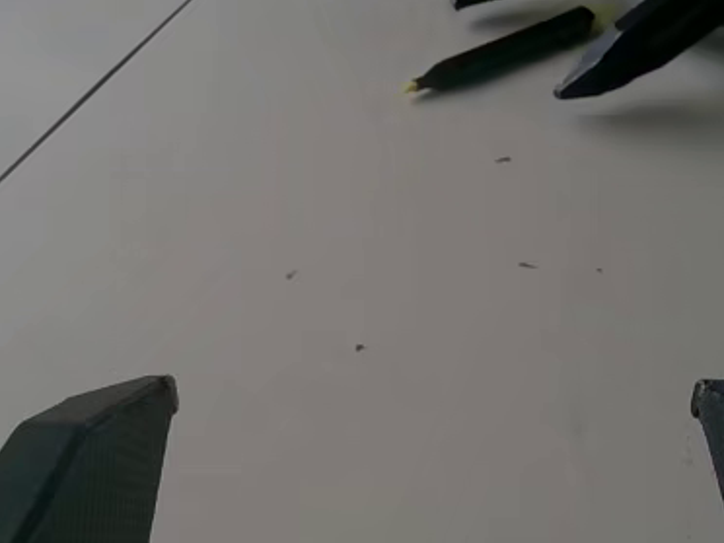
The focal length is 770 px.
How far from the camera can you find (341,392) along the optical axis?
0.217 metres

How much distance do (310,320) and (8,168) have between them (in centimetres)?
13.2

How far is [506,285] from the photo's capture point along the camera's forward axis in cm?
24.8

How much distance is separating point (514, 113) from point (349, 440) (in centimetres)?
16.4

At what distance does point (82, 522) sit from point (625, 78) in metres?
0.272

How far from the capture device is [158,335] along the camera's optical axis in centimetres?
23.0

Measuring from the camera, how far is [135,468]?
0.085 meters

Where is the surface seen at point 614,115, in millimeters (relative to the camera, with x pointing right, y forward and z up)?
(101, 312, 62)

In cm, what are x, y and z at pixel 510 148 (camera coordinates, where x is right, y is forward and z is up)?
(5.7, 29.7, 4.6)

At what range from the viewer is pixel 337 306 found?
239 mm

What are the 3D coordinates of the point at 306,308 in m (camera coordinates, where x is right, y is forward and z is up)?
(-0.017, 0.238, -0.012)

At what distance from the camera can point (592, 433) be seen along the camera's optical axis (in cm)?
21.0

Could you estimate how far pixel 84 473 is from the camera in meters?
0.072

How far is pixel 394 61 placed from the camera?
334 millimetres

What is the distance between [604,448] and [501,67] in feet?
0.585

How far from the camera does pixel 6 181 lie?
0.905 feet
